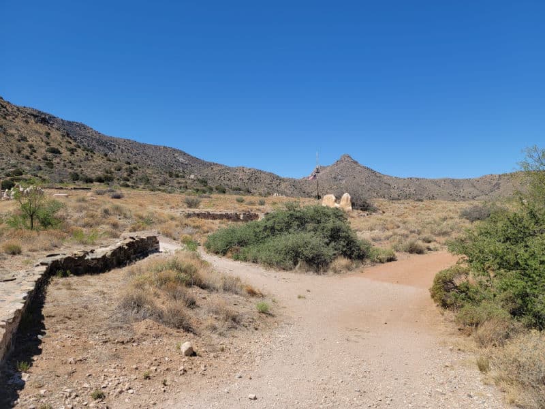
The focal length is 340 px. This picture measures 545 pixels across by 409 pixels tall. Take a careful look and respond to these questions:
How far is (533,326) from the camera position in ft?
20.2

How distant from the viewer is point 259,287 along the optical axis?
10633 mm

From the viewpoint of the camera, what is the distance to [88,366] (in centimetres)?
465

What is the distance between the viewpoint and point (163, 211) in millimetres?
28594

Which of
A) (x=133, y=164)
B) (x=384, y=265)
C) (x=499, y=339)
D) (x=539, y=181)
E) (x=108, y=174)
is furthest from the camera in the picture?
(x=133, y=164)

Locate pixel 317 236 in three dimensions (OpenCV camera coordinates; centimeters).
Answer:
(190, 136, 1443)

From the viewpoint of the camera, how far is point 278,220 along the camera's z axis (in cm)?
1648

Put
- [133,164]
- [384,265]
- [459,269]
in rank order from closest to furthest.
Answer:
[459,269]
[384,265]
[133,164]

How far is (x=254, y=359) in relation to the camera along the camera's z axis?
5.80m

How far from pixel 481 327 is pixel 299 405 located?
4043 millimetres

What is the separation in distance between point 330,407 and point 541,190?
10.7 m

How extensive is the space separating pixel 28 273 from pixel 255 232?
9.88 meters

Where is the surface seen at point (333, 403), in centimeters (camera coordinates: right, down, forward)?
(80, 260, 449)

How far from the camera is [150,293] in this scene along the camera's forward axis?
7.17 meters

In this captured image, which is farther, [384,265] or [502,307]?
[384,265]

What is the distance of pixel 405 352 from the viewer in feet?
20.3

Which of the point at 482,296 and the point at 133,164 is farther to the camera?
the point at 133,164

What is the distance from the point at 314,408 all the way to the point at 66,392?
2.98 meters

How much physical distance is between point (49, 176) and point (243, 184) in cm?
3732

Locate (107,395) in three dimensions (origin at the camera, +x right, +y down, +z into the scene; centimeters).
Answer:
(-201, 232, 420)

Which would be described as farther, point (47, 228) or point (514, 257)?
point (47, 228)

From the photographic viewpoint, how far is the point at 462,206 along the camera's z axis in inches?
1444

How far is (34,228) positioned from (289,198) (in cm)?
3648
